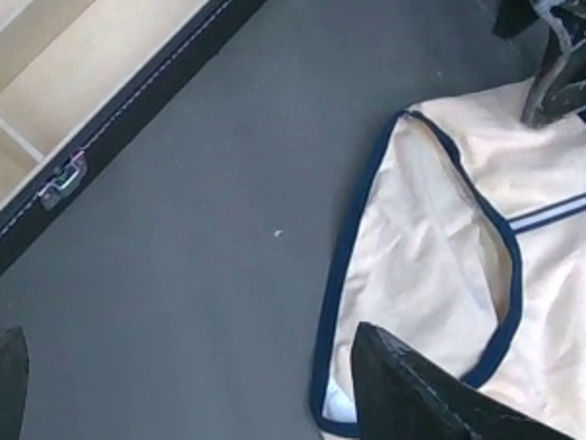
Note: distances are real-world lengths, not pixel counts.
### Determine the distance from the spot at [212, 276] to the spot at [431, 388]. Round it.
25 cm.

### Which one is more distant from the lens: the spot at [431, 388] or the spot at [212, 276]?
The spot at [212, 276].

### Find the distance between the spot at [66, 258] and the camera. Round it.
34 cm.

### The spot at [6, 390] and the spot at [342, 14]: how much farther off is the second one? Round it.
28 cm.

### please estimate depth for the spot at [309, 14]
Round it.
41 cm.

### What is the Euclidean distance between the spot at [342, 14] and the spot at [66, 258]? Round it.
19 cm.

